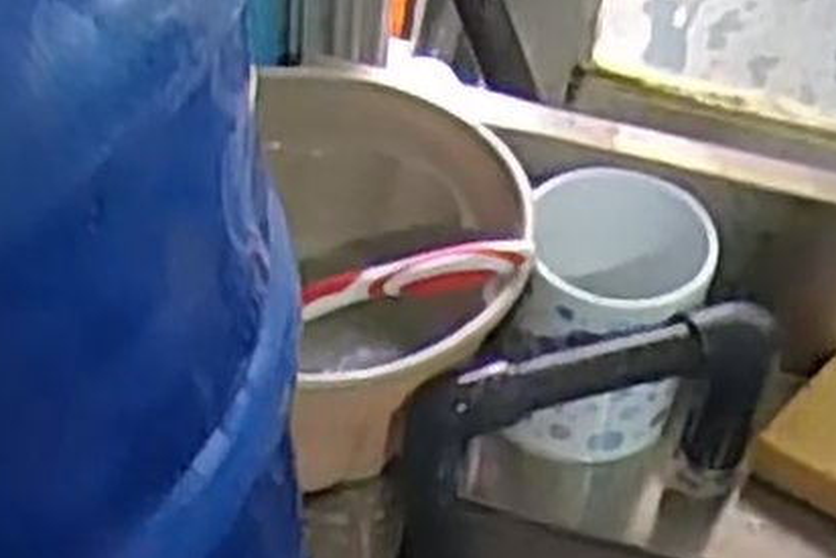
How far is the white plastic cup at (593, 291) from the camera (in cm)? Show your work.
Opposite edges: (634, 170), (570, 464)
Real size ≈ 12.6 cm
Size in the image = √((634 − 570)² + (464 − 170)²) = 301 px
Focal length ≈ 1470 px
Distance = focal length × real size / size in the image = 1470 × 12.6 / 301 = 61.5 cm
